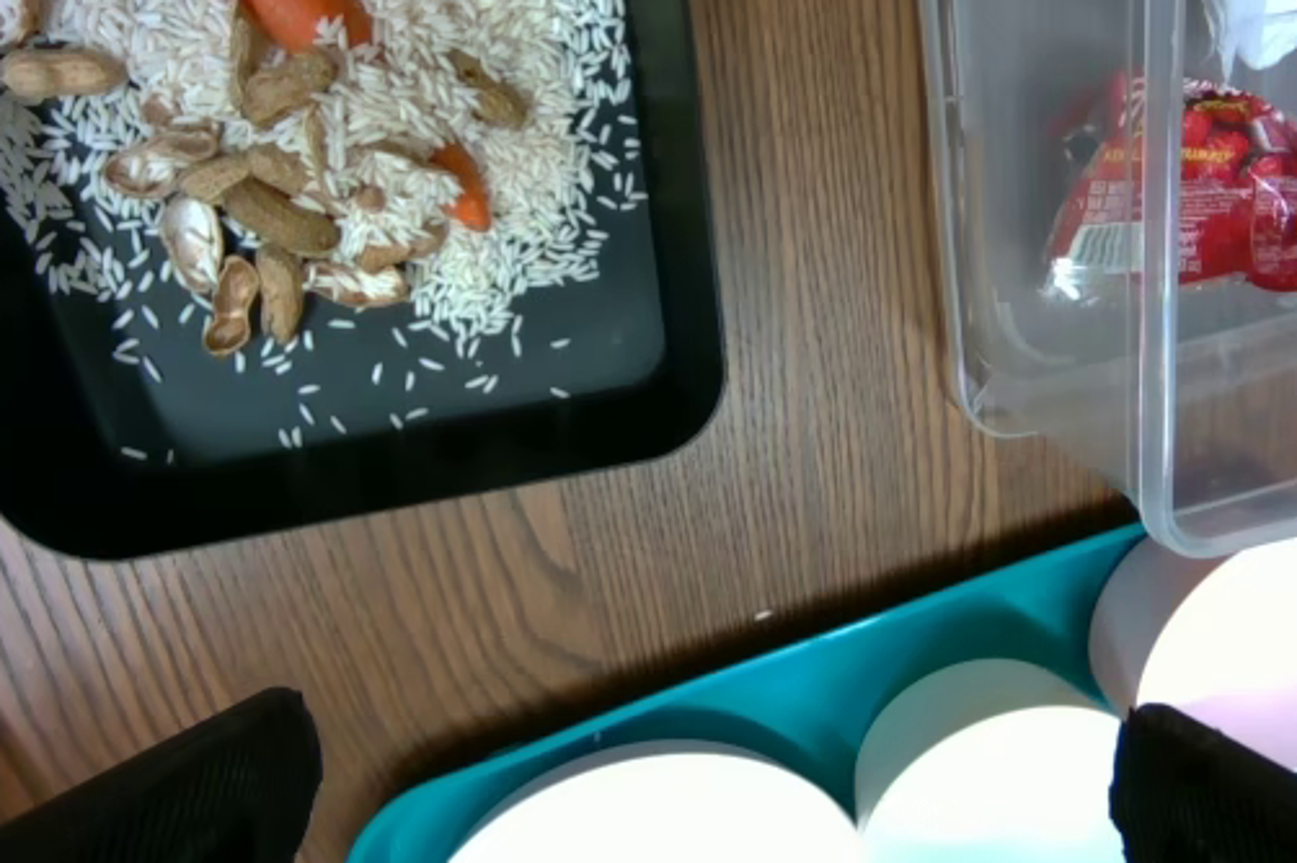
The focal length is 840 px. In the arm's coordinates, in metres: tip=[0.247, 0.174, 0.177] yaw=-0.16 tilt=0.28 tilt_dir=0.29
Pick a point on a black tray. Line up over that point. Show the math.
Black tray: at (52, 406)
Where the gripper would land: (567, 359)
Gap right in the image: about -0.138 m
Gap up in the image: about -0.004 m
Image right, in the arm's axes = (cos(yaw), sin(yaw)) = (cos(-0.16), sin(-0.16)) = (0.987, -0.159)
Image up, in the arm's axes = (-sin(yaw), cos(yaw)) = (0.159, 0.987)
Move = gap right * image right + gap up * image up = -0.138 * (0.987, -0.159) + (-0.004) * (0.159, 0.987) = (-0.137, 0.018) m
Target = tip + move = (0.247, 0.174) + (-0.137, 0.018) = (0.110, 0.192) m
Length of the move = sqrt((-0.137)^2 + 0.018^2) = 0.138 m
Lined up before the move (within 0.02 m)? 0.138 >= 0.02, so no
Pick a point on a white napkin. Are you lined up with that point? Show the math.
White napkin: at (1264, 24)
Where the gripper would land: (567, 359)
Gap right in the image: about 0.198 m
Gap up in the image: about 0.100 m
Image right, in the arm's axes = (cos(yaw), sin(yaw)) = (cos(-0.16), sin(-0.16)) = (0.987, -0.159)
Image up, in the arm's axes = (-sin(yaw), cos(yaw)) = (0.159, 0.987)
Move = gap right * image right + gap up * image up = 0.198 * (0.987, -0.159) + 0.100 * (0.159, 0.987) = (0.211, 0.067) m
Target = tip + move = (0.247, 0.174) + (0.211, 0.067) = (0.458, 0.241) m
Length of the move = sqrt(0.211^2 + 0.067^2) = 0.221 m
Lined up (within 0.02 m)? 0.221 >= 0.02, so no
